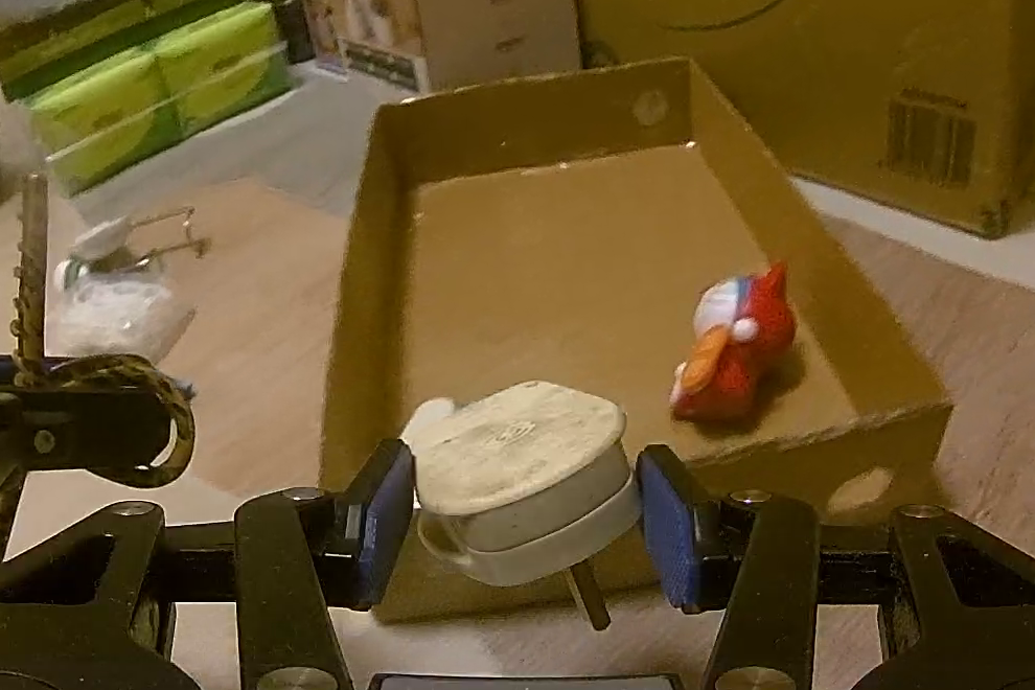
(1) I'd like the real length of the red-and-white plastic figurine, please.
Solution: roughly 6.7 centimetres
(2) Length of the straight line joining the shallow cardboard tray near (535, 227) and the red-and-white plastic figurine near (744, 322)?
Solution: roughly 19.5 centimetres
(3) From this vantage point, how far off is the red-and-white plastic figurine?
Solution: roughly 30.7 centimetres
